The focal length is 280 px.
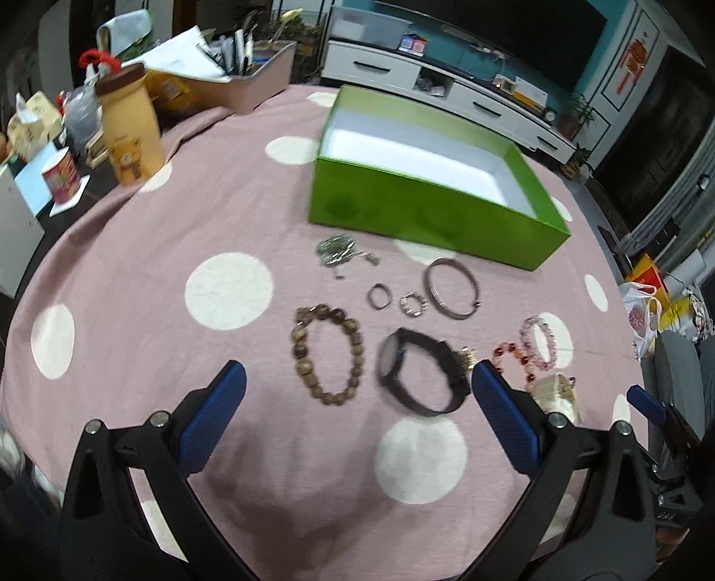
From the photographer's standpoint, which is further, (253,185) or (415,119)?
(415,119)

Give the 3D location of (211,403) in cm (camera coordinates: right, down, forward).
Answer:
(-4.9, 4.0, 7.6)

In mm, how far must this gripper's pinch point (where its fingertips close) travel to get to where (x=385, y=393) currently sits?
72

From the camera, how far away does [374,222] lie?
9.78 inches

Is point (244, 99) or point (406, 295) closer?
point (406, 295)

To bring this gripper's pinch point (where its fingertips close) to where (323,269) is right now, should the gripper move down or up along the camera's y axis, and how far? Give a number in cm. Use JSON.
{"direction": "up", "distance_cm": 4.7}

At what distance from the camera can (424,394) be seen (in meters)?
0.19

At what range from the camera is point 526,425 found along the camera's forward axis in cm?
6.4

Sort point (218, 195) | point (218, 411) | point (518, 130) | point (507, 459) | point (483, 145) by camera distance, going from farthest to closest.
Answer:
point (518, 130) > point (483, 145) > point (218, 195) > point (507, 459) > point (218, 411)

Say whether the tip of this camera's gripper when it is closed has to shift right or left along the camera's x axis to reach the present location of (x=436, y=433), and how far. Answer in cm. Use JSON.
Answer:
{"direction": "right", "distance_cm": 5.9}

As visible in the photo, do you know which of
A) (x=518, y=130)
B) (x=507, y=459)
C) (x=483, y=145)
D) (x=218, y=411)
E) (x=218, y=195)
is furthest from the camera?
(x=518, y=130)

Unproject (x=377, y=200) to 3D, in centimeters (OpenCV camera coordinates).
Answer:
(1.7, -7.0, 22.6)

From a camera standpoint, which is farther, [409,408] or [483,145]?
[483,145]

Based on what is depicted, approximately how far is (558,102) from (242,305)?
8.848 feet

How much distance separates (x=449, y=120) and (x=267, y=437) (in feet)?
1.41

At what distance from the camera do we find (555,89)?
1.37 metres

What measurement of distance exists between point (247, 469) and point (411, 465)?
0.11 metres

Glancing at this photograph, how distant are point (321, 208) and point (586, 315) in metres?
0.38

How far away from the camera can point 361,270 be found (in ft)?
0.78

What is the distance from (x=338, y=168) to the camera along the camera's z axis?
0.20 m

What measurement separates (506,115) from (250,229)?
207.1 cm

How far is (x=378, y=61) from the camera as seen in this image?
51.89 inches

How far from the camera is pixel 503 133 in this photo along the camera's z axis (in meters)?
1.62

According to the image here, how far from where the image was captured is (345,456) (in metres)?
0.15

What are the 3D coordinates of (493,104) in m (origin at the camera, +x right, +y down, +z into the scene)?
(0.952, -1.248, 1.445)

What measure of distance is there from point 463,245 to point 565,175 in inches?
103.60

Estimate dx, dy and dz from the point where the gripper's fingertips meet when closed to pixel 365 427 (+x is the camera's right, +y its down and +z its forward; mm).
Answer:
(6, 63, 38)
